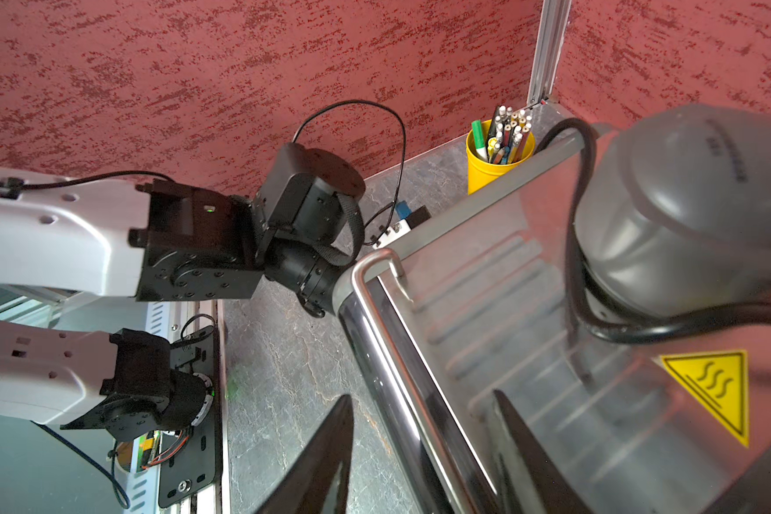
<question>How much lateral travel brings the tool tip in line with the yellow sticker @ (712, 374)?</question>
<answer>right: 0.109 meters</answer>
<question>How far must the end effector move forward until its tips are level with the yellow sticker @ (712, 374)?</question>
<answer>about 0.016 meters</answer>
